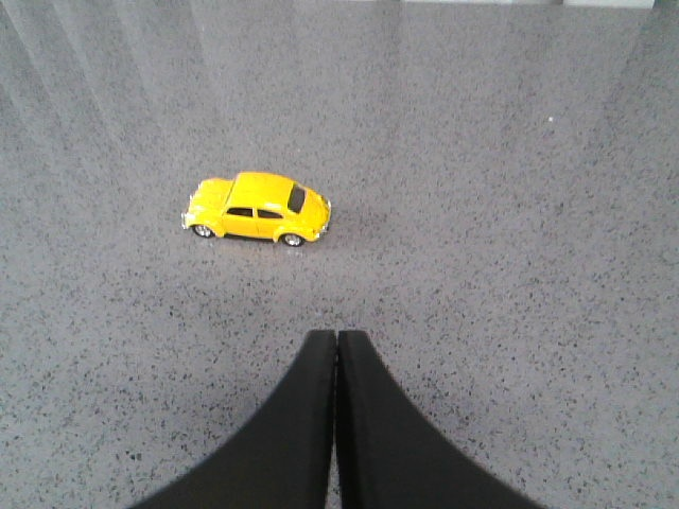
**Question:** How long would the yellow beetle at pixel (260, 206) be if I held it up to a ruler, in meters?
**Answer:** close to 0.104 meters

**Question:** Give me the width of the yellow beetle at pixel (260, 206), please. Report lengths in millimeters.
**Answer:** Just about 47 millimeters.

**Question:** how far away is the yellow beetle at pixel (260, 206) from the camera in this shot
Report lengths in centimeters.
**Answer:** About 36.7 centimeters from the camera.

